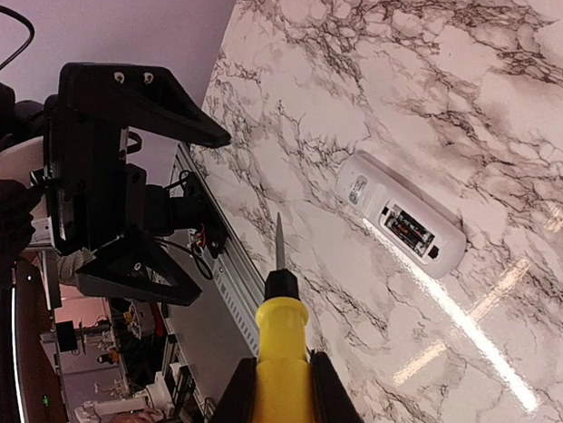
The distance of the surface at column 194, row 275 from the surface at column 442, row 180 is about 566 mm.
Straight-line distance, the surface at column 439, row 155 to the surface at column 420, row 343: 167 mm.
In this photo, of the surface at column 420, row 343 and the surface at column 194, row 275, the one closer to the camera is the surface at column 420, row 343.
In this image, the depth of the surface at column 442, row 180 is roughly 233 mm.
Looking at the surface at column 276, row 54 and the surface at column 439, row 155, the camera sits closer to the surface at column 439, row 155.
In this image, the depth of the surface at column 67, row 174 is roughly 138 mm.
Along the camera's viewing axis, the surface at column 467, row 405 is 205 mm out.
The distance from the surface at column 67, row 174 to the surface at column 467, row 405 is 342 mm.
